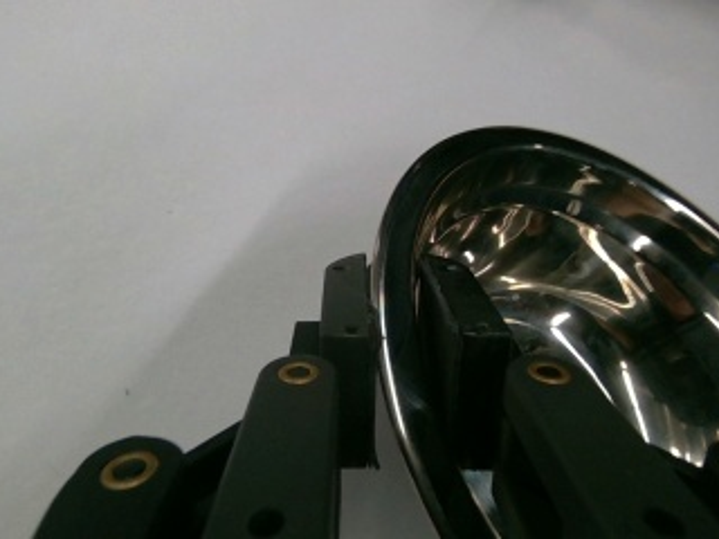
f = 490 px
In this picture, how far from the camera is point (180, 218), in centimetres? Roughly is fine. 15 centimetres.
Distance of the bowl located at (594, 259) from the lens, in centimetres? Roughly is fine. 16 centimetres.
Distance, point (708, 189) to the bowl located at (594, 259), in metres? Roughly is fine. 0.09 metres.
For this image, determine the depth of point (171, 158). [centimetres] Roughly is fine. 15 centimetres.
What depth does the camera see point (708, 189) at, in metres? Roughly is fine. 0.21 metres.
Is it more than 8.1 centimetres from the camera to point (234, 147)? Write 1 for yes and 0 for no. 1
